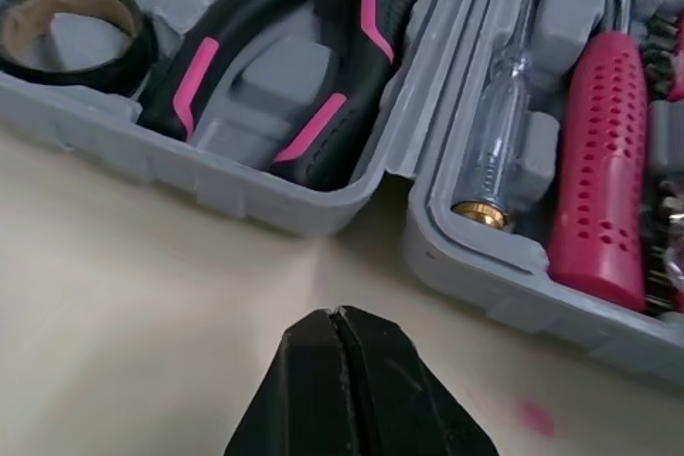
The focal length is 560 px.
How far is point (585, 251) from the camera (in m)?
0.122
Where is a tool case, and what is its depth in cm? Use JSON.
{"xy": [181, 173], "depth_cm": 12.7}
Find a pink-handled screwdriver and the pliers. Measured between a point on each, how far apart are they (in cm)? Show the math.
Pink-handled screwdriver: at (603, 164), depth: about 13.6 cm
Pliers: at (241, 38), depth: about 14.7 cm
Offset in the image plane: about 9.7 cm
Depth offset = 14.7 - 13.6 = 1.1 cm
Distance = sqrt(offset in the image plane^2 + depth offset^2) = sqrt(9.7^2 + 1.1^2) = 9.8 cm
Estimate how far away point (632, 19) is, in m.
0.179
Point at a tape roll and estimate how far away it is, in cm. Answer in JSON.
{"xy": [61, 74], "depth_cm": 13.1}
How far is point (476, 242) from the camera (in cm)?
11.7
